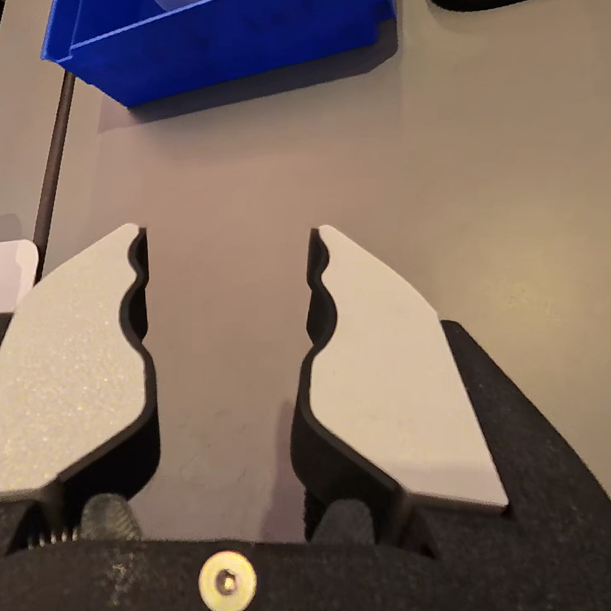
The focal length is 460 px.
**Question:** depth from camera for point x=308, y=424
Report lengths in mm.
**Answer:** 75mm

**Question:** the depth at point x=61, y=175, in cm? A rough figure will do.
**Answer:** 47cm

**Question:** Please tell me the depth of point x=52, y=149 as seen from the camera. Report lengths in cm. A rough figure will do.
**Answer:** 48cm

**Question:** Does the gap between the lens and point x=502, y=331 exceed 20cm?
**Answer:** Yep

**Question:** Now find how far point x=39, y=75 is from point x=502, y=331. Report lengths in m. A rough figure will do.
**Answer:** 0.59m

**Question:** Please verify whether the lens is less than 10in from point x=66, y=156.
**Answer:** Nope

